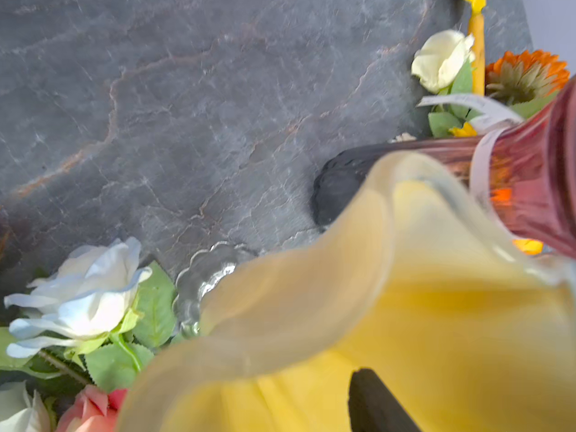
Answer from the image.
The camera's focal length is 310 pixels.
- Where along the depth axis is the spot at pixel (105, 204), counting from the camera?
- 23.7 cm.
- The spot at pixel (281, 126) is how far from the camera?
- 30.8 cm.
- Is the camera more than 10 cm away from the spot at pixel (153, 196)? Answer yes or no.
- Yes.
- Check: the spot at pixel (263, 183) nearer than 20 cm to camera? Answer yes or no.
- No.
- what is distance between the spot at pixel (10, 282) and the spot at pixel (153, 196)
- 11.4 cm.
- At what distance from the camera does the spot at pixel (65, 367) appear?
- 20.6 cm.
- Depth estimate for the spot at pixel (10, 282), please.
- 20.9 cm.
